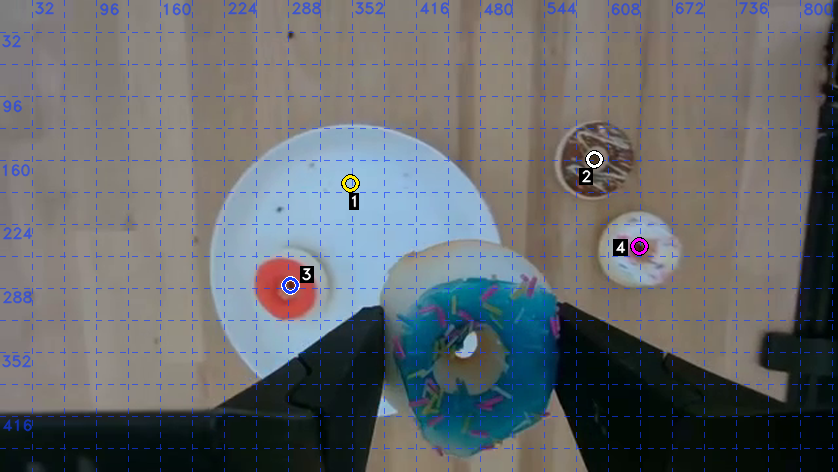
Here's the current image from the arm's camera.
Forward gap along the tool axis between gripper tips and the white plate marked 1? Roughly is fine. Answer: 19 centimetres.
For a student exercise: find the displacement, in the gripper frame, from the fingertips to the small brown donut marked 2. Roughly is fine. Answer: Right: 10 centimetres, up: 1 centimetre, forward: 17 centimetres.
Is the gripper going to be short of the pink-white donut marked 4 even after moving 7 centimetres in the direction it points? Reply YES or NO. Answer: YES.
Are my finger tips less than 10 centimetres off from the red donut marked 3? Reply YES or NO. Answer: NO.
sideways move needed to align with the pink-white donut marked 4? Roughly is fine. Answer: Right: 13 centimetres.
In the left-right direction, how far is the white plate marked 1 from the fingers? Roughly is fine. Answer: Left: 6 centimetres.
